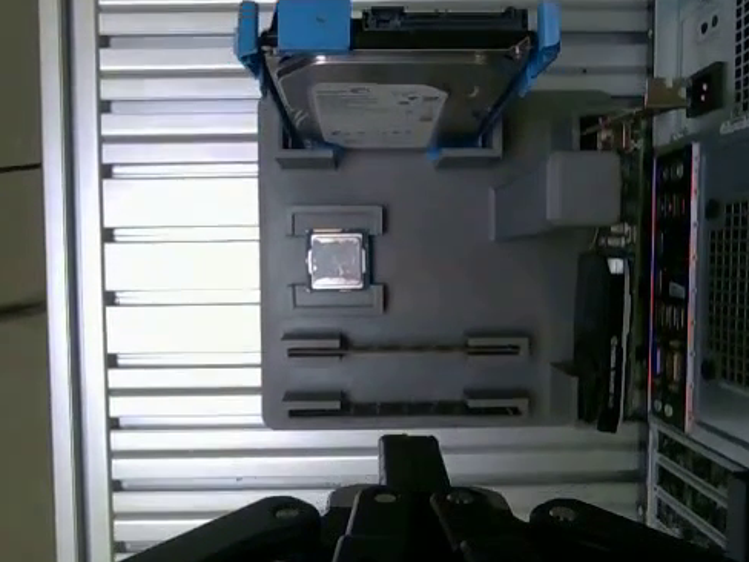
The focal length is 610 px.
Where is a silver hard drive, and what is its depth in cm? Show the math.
Pixel: (389, 99)
Edge pixels: (251, 71), (535, 77)
Span in pixels = √((535 - 251)² + (77 - 71)²) = 284 px
True span ≈ 11.2 cm
Distance from the camera = focal length · true span / span in pixels = 610 · 11.2 / 284 = 24.1 cm
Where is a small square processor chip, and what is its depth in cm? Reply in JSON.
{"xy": [338, 261], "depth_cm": 35.7}
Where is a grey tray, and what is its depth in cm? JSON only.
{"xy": [412, 221], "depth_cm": 36.7}
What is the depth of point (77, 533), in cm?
37.7
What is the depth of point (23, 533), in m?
1.163
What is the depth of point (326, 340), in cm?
35.1
